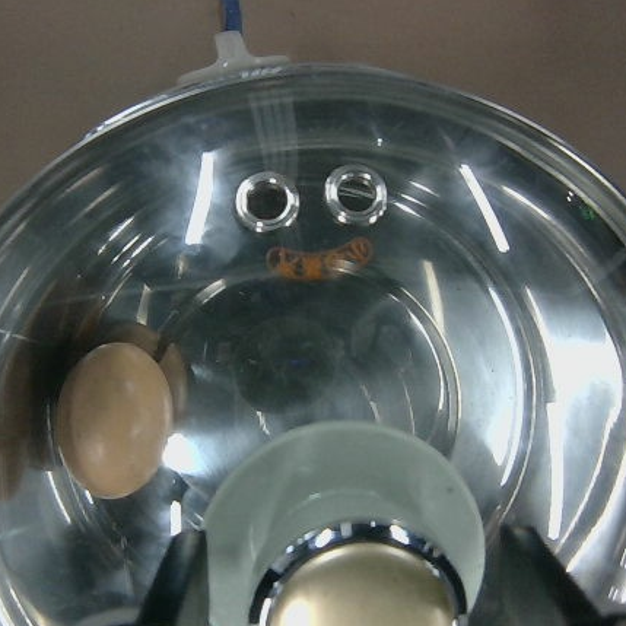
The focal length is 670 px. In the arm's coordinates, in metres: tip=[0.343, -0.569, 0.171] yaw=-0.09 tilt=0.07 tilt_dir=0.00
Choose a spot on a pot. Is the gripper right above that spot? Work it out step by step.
Pot: pixel (345, 241)
Spot straight below the gripper: (352, 562)
Offset right in the image ≈ 0.014 m
Offset up in the image ≈ 0.078 m
Image right, in the arm's axes = (cos(yaw), sin(yaw)) = (cos(-0.09), sin(-0.09)) = (0.996, -0.090)
Image up, in the arm's axes = (-sin(yaw), cos(yaw)) = (0.090, 0.996)
Move = offset right · image right + offset up · image up = 0.014 · (0.996, -0.090) + 0.078 · (0.090, 0.996) = (0.021, 0.076) m
Target = tip + move = (0.343, -0.569) + (0.021, 0.076) = (0.364, -0.493) m
Length of the move = √(0.021² + 0.076²) = 0.079 m
Lined up (within 0.02 m)? 0.079 ≥ 0.02, so no
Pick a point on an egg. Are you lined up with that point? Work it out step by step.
Egg: pixel (114, 415)
Spot straight below the gripper: (352, 562)
Offset right in the image ≈ -0.075 m
Offset up in the image ≈ 0.014 m
Image right, in the arm's axes = (cos(yaw), sin(yaw)) = (cos(-0.09), sin(-0.09)) = (0.996, -0.090)
Image up, in the arm's axes = (-sin(yaw), cos(yaw)) = (0.090, 0.996)
Move = offset right · image right + offset up · image up = -0.075 · (0.996, -0.090) + 0.014 · (0.090, 0.996) = (-0.073, 0.021) m
Target = tip + move = (0.343, -0.569) + (-0.073, 0.021) = (0.270, -0.548) m
Length of the move = √((-0.073)² + 0.021²) = 0.076 m
Lined up (within 0.02 m)? 0.076 ≥ 0.02, so no
